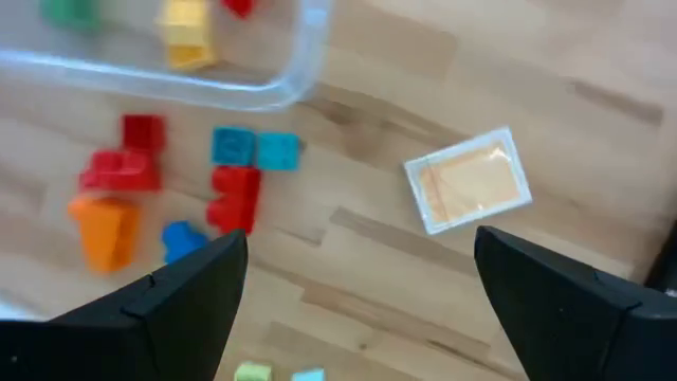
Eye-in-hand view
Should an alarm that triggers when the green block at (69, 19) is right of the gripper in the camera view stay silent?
yes
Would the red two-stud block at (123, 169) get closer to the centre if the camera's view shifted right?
no
